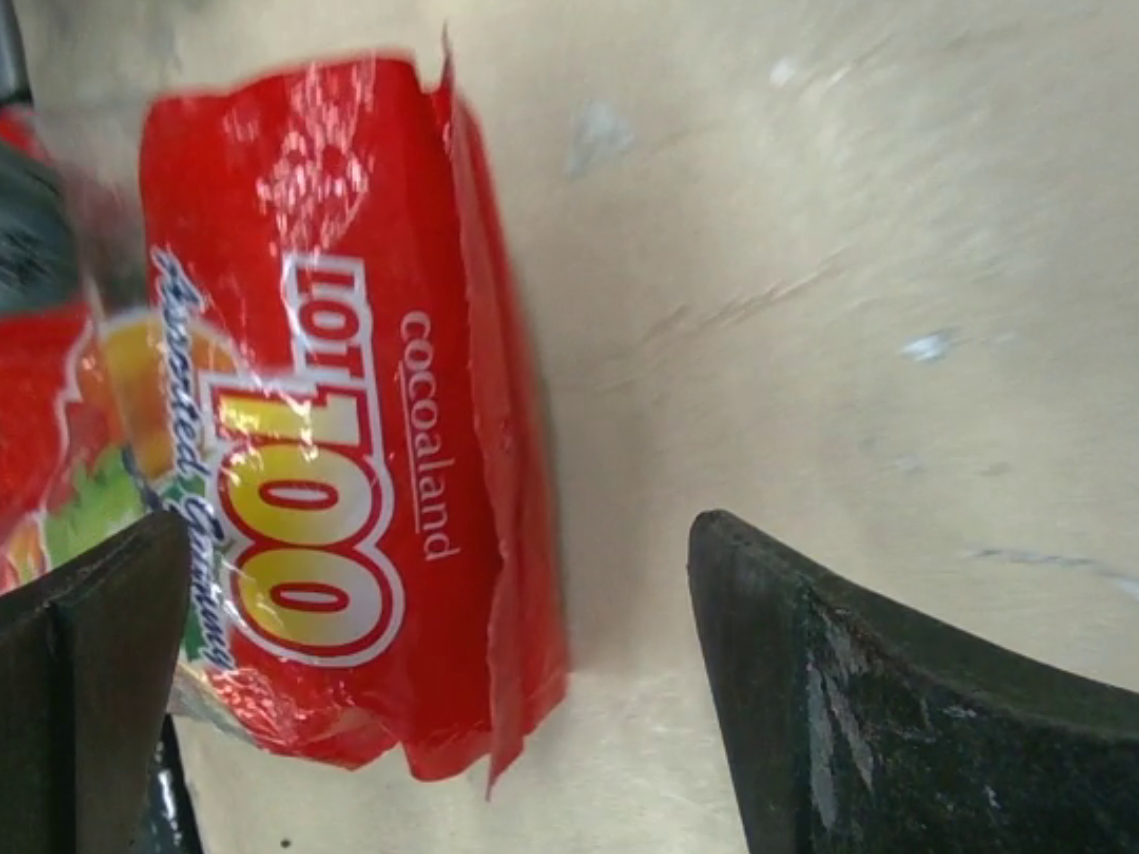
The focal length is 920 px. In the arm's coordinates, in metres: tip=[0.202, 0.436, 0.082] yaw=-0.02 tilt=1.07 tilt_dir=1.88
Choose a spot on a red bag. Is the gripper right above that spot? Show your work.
Red bag: pixel (311, 372)
Where the gripper would land: (478, 526)
Gap right in the picture ≈ -0.019 m
Gap up in the picture ≈ 0.027 m
Picture right, in the arm's axes = (cos(yaw), sin(yaw)) = (cos(-0.02), sin(-0.02)) = (1.000, -0.020)
Picture up, in the arm's axes = (-sin(yaw), cos(yaw)) = (0.020, 1.000)
Move = gap right * picture right + gap up * picture up = -0.019 * (1.000, -0.020) + 0.027 * (0.020, 1.000) = (-0.018, 0.027) m
Goal = tip + move = (0.202, 0.436) + (-0.018, 0.027) = (0.184, 0.463) m
Distance to move = sqrt((-0.018)^2 + 0.027^2) = 0.032 m
Lined up (within 0.02 m)? 0.032 >= 0.02, so no
